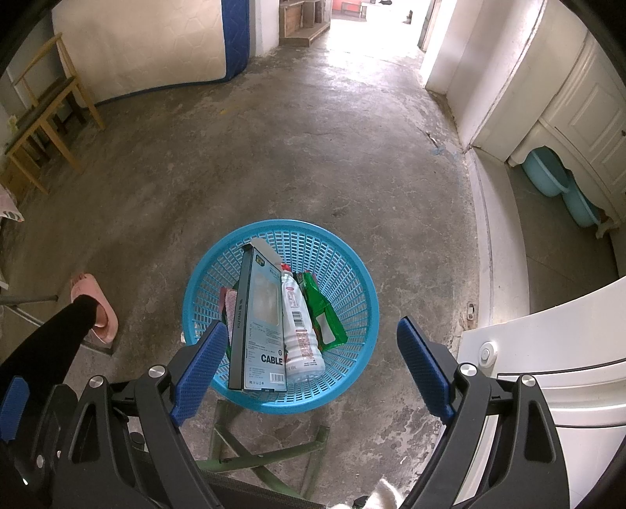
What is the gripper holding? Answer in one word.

Nothing

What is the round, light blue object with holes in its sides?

It is a plastic basket.

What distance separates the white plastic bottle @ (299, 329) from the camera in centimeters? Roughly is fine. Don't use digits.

thirty-three centimetres

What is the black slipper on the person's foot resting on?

The slipper is pink, not black.

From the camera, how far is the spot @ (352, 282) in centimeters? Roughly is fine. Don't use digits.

thirty-four centimetres

